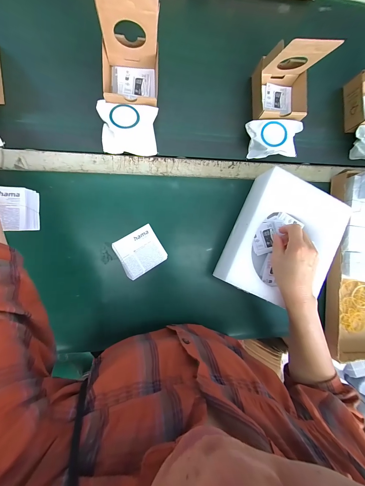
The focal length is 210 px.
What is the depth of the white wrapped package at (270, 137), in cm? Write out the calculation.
Edges: (245, 128), (303, 128)
True size ≈ 12.4 cm
Apparent size = 303 - 245 = 58 px
Depth = focal length · true size / apparent size = 210 · 12.4 / 58 = 44.9 cm
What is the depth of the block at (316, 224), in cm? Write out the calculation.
Edges: (307, 182), (257, 296)
True size ≈ 25.1 cm
Apparent size = √((307 - 257)² + (296 - 182)²) = 124 px
Depth = focal length · true size / apparent size = 210 · 25.1 / 124 = 42.5 cm
